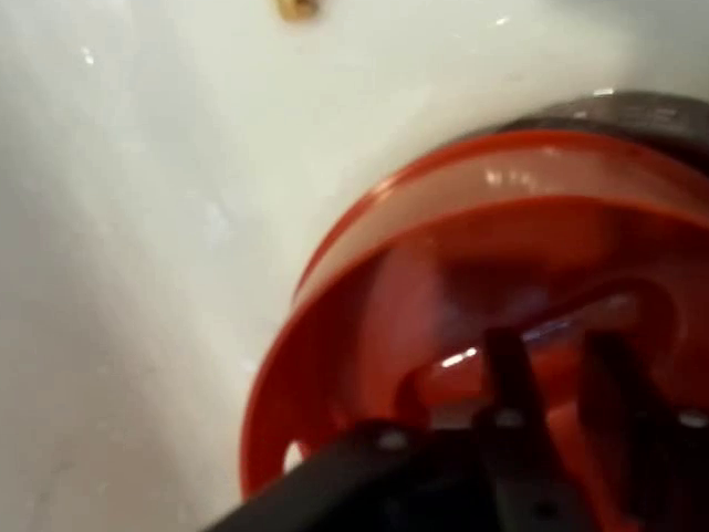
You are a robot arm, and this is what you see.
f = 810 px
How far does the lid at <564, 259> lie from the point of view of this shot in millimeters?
The depth at the lid at <564, 259> is 187 mm.
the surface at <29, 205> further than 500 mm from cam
No.
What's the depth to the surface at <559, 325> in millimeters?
The range from the camera to the surface at <559, 325> is 194 mm.
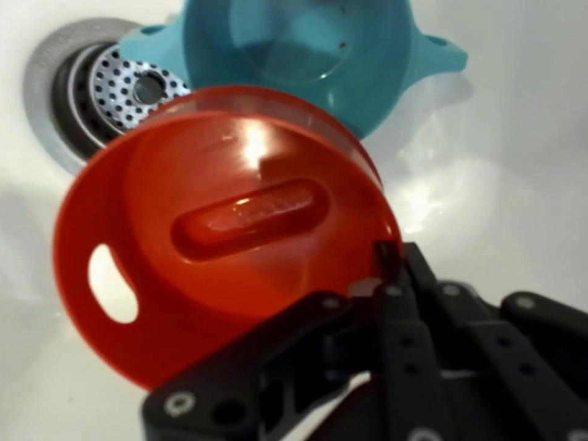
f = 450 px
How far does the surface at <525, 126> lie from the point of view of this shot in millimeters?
The depth at the surface at <525, 126> is 230 mm.
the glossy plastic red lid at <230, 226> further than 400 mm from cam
No.
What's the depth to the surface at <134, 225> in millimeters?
The range from the camera to the surface at <134, 225> is 187 mm.
